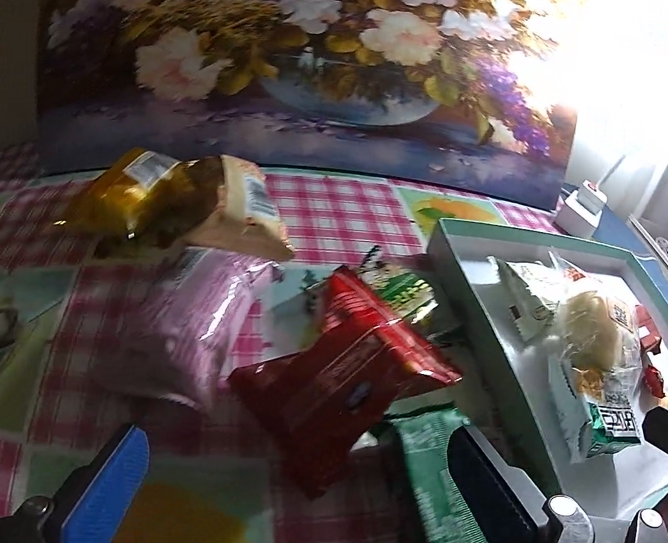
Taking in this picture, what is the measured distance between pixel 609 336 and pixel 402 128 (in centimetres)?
26.0

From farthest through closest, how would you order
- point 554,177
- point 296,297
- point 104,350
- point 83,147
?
point 554,177
point 83,147
point 296,297
point 104,350

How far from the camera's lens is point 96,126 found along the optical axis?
28.2 cm

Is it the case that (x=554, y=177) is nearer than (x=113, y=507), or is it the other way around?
(x=113, y=507)

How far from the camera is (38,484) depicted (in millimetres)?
105

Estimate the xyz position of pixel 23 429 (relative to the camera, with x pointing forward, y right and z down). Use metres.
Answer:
(0.121, -0.154, 0.073)

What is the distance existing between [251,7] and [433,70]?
179 millimetres

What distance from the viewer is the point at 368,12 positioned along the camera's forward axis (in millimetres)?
283

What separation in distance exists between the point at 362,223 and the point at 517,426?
188 mm

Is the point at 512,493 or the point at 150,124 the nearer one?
the point at 512,493

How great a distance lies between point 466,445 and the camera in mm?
93

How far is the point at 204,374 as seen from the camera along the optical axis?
0.454ft

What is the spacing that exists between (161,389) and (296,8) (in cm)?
32.4

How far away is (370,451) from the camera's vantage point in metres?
0.157

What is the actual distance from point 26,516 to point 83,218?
8.07 inches

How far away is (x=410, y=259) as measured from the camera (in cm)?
27.0

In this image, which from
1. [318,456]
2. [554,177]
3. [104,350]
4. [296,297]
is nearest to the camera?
[318,456]

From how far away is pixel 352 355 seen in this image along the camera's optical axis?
13.9cm

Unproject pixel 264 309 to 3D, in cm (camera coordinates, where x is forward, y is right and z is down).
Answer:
(21.0, -4.0, 2.2)

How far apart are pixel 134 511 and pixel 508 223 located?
0.390 m

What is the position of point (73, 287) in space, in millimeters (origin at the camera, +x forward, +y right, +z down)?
(193, -165, 5)

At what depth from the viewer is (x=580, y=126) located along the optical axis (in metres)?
0.480

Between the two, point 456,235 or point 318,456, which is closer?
point 318,456
